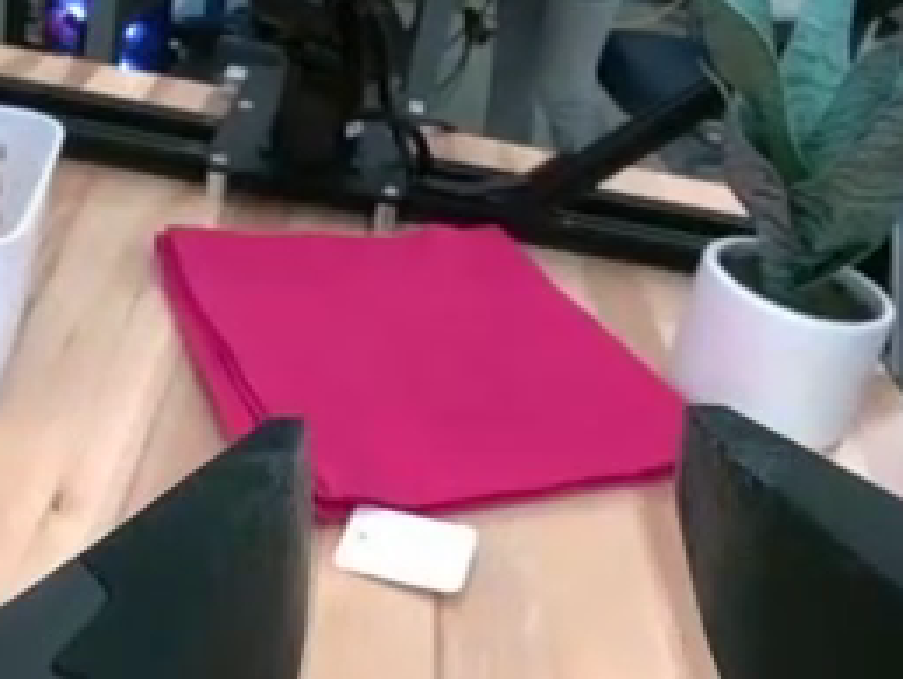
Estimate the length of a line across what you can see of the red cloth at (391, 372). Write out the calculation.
Actual size ≈ 23.2 cm
Endpoints: (201, 372), (652, 372)
Size in pixels = 652 - 201 = 451 px
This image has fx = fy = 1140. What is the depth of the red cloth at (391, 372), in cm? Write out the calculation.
Distance = focal length · actual size / size in pixels = 1140 · 23.2 / 451 = 58.6 cm
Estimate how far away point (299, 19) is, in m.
0.665
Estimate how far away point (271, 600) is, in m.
0.084
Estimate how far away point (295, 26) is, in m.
0.670
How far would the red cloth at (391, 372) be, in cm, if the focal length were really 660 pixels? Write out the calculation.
Distance = focal length · actual size / size in pixels = 660 · 23.2 / 451 = 34.0 cm
